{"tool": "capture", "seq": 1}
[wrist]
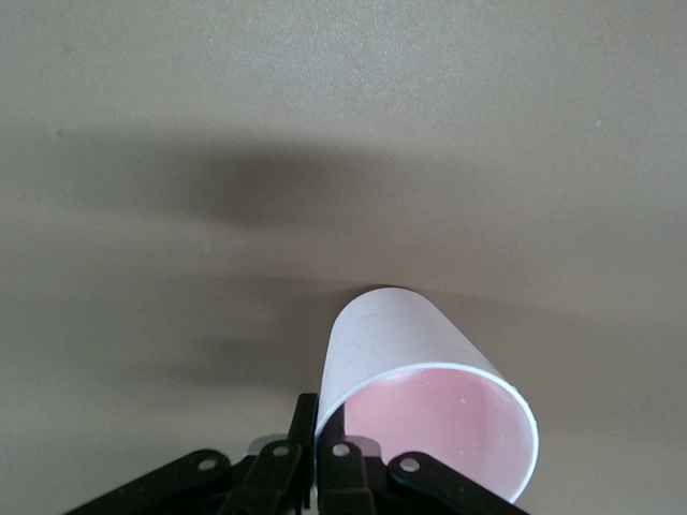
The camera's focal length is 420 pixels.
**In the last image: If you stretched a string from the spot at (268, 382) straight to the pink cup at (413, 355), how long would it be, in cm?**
10.8 cm

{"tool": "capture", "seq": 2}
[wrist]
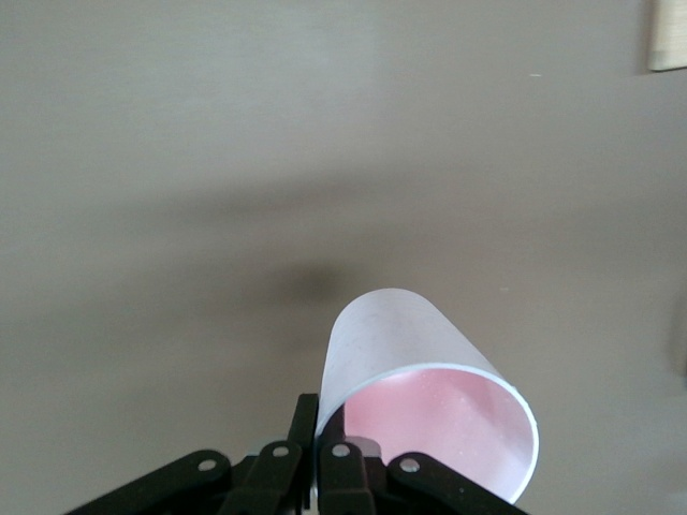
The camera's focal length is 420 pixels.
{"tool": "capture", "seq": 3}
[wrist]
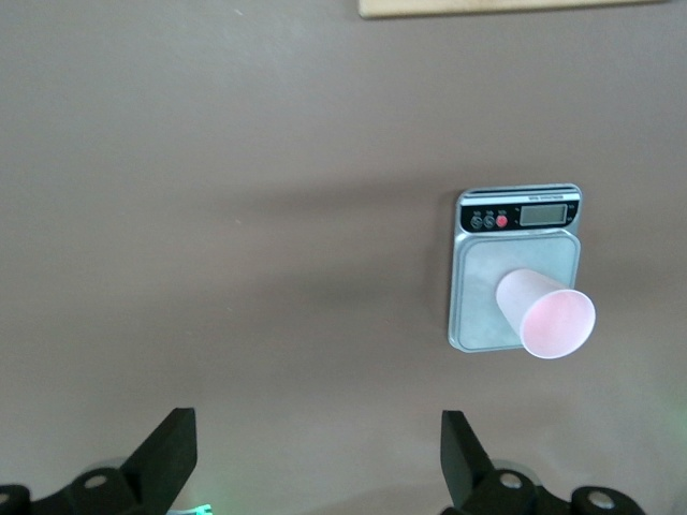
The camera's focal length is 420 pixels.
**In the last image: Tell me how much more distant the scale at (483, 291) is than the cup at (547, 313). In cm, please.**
7.1 cm

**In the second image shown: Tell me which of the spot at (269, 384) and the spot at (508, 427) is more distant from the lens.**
The spot at (269, 384)

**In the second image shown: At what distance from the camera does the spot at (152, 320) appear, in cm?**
36.9 cm

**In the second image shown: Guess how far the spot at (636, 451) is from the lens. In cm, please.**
52.5 cm

